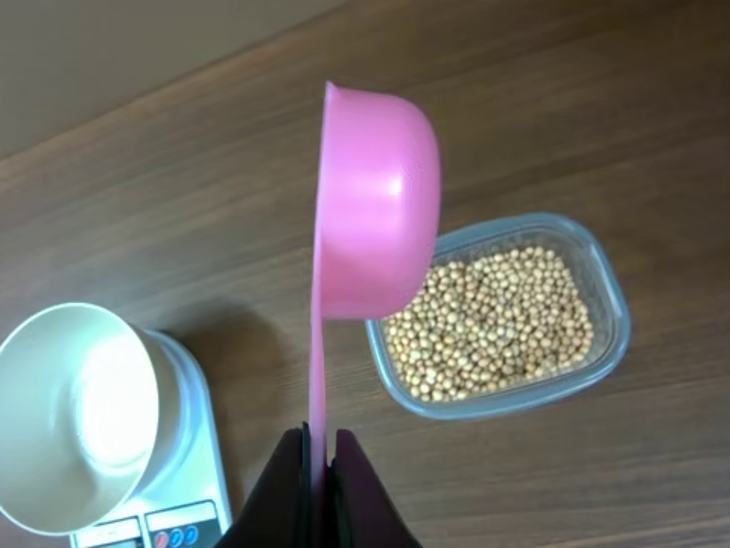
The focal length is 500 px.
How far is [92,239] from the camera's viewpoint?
497mm

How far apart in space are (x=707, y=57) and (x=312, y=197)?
339mm

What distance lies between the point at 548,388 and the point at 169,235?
36.6 centimetres

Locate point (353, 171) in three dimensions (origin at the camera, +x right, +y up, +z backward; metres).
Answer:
(-0.003, 0.025, -0.118)

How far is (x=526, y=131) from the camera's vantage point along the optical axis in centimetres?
43.0

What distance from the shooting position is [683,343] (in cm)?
37.2

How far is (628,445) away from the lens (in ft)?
1.193

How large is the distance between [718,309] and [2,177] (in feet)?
2.349

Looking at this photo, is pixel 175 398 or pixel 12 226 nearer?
pixel 175 398

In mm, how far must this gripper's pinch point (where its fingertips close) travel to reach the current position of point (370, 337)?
250

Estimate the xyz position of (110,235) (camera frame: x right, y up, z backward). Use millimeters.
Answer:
(-267, 41, -494)

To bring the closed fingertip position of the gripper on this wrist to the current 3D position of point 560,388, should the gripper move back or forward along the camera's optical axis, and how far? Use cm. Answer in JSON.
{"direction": "forward", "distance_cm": 22.2}

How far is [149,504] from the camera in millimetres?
397

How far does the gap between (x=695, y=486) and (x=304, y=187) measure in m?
0.373

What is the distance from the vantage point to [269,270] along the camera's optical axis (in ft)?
1.470

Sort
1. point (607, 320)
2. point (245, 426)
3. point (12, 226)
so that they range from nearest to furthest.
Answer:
point (607, 320), point (245, 426), point (12, 226)

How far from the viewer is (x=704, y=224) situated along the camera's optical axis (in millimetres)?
386

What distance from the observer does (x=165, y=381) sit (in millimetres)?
351

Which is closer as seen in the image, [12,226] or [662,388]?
[662,388]

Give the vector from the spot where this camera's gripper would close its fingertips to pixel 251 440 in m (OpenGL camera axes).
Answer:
(-0.089, -0.108, -0.322)

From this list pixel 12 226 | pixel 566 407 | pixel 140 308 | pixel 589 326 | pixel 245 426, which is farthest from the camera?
pixel 12 226

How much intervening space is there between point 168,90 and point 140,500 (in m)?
0.411

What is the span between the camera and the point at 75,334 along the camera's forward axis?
39.1 cm

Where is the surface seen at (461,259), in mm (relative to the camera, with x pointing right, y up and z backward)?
(69, 11, -367)

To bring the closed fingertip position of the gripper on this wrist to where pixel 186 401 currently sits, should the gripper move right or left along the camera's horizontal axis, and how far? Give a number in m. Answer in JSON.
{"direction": "left", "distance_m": 0.138}

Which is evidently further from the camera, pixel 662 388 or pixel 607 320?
pixel 662 388

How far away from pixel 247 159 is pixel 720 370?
422 mm
